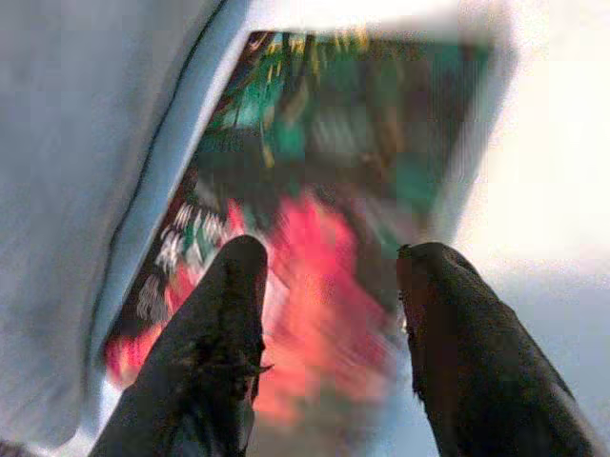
which one closer to camera, the spot at (327, 73) or the spot at (572, 318)? Answer: Between the spot at (327, 73) and the spot at (572, 318), the one closer to the camera is the spot at (572, 318).
which one closer to camera, the spot at (111, 140) or the spot at (36, 44)? Answer: Between the spot at (111, 140) and the spot at (36, 44), the one closer to the camera is the spot at (36, 44).
which one closer to camera, the spot at (360, 183) or the spot at (464, 327)? Answer: Between the spot at (360, 183) and the spot at (464, 327), the one closer to the camera is the spot at (464, 327).
